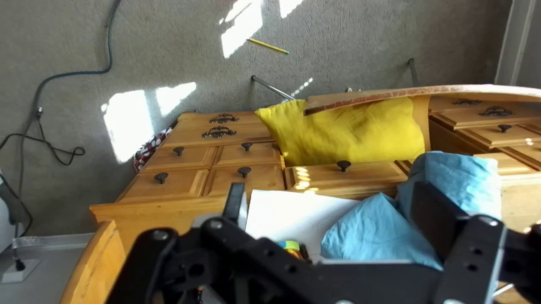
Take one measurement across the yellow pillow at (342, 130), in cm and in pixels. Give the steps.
Real size ~ 37.3 cm
Edge pixels: (271, 134), (418, 126)
Apparent size = sqrt((418 - 271)**2 + (134 - 126)**2) = 147 px
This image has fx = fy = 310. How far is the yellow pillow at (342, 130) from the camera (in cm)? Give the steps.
Distance from the camera = focal length * real size / apparent size = 310 * 37.3 / 147 = 78.7 cm
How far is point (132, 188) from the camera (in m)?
0.68
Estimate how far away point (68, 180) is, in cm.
140.4
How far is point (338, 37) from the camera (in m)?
1.23
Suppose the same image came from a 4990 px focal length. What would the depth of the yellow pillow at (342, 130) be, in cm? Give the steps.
Distance from the camera = focal length * real size / apparent size = 4990 * 37.3 / 147 = 1266.2 cm
